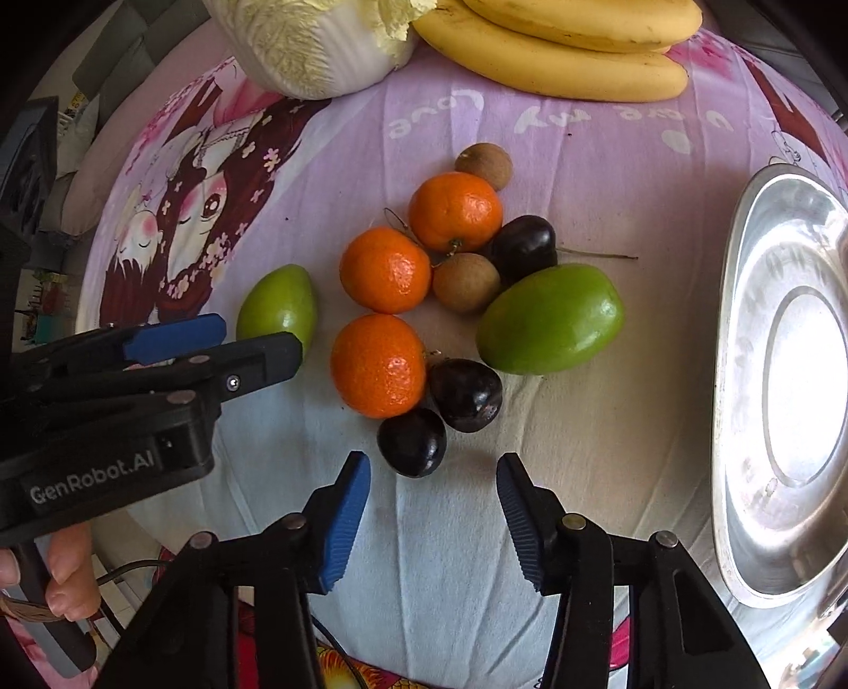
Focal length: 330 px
The z-distance from the camera to the dark cherry at column 466, row 391 is 114mm.
The Euclidean distance from the dark cherry at column 466, row 391 to the cloth at column 216, row 199 measures 222mm.
The true width of the dark cherry at column 466, row 391 is 25mm.
Along the camera's viewing axis, the cloth at column 216, row 199 is 175mm out.
